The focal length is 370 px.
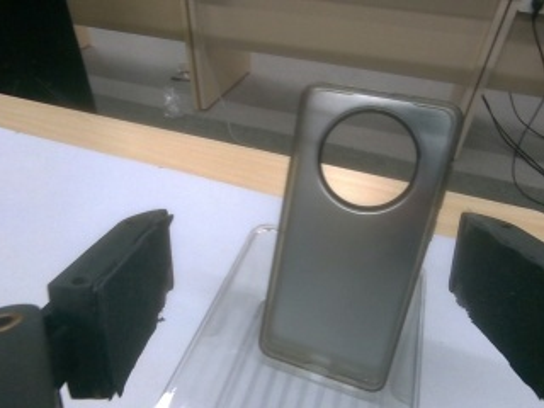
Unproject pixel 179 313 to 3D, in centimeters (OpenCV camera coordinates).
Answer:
(-6.4, 7.6, 25.8)

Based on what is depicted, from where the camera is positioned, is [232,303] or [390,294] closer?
[390,294]

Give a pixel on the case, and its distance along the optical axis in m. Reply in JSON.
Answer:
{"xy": [352, 272], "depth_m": 0.202}

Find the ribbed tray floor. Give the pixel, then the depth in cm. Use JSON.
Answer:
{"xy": [233, 374], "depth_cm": 22.3}

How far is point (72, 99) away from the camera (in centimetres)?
138.9

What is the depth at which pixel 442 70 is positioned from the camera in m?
1.387

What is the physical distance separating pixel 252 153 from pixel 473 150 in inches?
58.10

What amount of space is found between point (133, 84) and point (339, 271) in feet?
7.108

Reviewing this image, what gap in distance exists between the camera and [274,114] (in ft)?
6.019

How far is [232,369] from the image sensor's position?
227 millimetres

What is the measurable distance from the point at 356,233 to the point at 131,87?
2125 millimetres

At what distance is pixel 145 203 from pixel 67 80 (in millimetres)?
1251

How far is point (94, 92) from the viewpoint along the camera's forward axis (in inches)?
78.45

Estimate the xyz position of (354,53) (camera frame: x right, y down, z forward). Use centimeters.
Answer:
(33.0, -60.2, 146.8)

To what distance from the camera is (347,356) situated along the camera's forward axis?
0.698 feet

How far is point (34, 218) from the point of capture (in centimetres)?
33.3

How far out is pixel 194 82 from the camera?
1.746m

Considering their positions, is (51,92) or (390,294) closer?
(390,294)

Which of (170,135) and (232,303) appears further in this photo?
(170,135)
